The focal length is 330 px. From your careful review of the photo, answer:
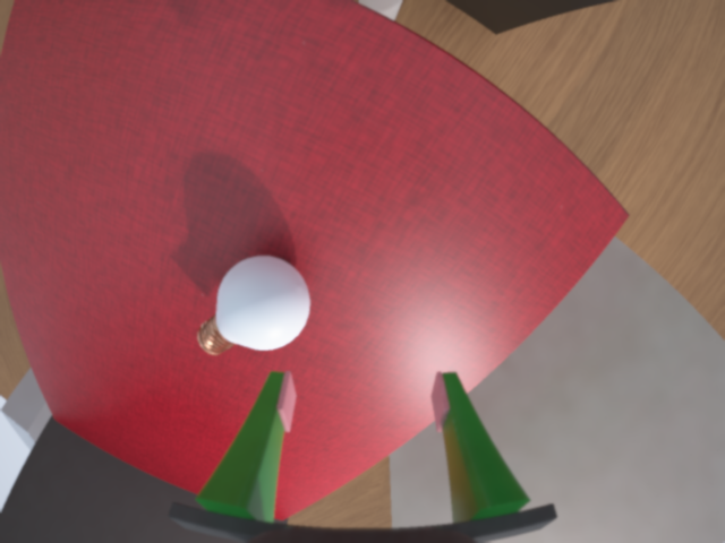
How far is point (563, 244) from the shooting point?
208 millimetres

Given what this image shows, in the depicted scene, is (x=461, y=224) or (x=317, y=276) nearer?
(x=461, y=224)

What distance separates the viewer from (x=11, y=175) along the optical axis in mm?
172

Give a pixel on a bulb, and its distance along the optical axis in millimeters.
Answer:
(257, 307), 171 millimeters

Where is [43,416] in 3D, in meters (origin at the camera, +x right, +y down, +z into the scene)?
(-1.409, 0.643, 0.850)

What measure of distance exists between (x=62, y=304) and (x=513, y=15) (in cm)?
95.5

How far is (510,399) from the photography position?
1.888ft

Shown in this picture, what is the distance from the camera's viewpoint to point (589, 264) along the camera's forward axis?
0.216m

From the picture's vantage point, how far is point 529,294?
0.231 meters

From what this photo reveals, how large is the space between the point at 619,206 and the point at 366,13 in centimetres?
21.6

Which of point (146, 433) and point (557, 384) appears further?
point (557, 384)

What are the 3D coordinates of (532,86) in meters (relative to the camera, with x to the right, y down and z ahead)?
(0.509, -0.553, 0.779)

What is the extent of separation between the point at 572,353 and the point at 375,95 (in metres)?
0.546

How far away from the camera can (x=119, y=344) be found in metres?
0.272

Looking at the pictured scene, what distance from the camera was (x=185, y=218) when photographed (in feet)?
0.662

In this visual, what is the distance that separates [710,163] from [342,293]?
5.733 ft

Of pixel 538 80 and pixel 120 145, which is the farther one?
pixel 538 80

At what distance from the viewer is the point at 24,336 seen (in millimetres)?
286
